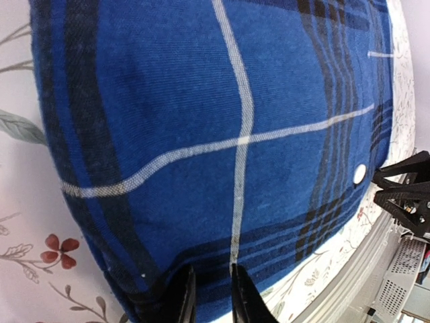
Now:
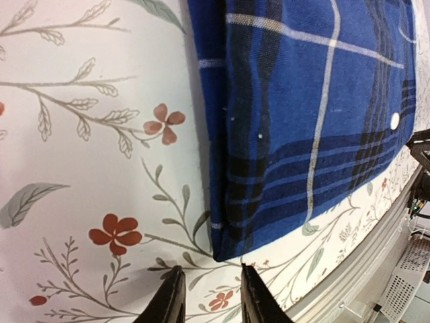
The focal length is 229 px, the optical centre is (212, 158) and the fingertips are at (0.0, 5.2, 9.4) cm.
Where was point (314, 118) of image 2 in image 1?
[226, 220]
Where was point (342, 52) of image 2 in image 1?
[264, 143]
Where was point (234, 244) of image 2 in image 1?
out of view
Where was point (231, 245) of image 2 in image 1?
out of view
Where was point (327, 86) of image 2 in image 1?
[241, 188]
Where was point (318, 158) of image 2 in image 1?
[242, 249]
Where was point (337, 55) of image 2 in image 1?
[254, 149]
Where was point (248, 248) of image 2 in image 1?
out of view
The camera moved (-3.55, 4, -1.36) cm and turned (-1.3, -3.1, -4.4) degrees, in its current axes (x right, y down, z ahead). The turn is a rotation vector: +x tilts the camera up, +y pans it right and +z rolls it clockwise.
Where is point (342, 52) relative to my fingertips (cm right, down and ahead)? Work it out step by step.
Match in image 1: (264, 143)
Lens distortion: too large to triangulate
Depth by eye ≈ 8.0 cm
Right of the camera ≈ 5.6 cm
Down from the camera ≈ -4.5 cm
Offset = (right, down, depth) − fingertips = (5.6, -4.5, 8.0) − (0.0, 5.2, 9.4) = (5.6, -9.7, -1.4) cm
Between the fingers? no
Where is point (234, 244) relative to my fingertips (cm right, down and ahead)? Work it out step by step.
Match in image 1: out of view, so can't triangulate
Depth by eye ≈ 9.3 cm
Right of the camera ≈ 0.9 cm
Down from the camera ≈ 3.7 cm
Offset = (right, down, depth) − fingertips = (0.9, 3.7, 9.3) − (0.0, 5.2, 9.4) = (0.9, -1.5, -0.1) cm
Between the fingers? maybe
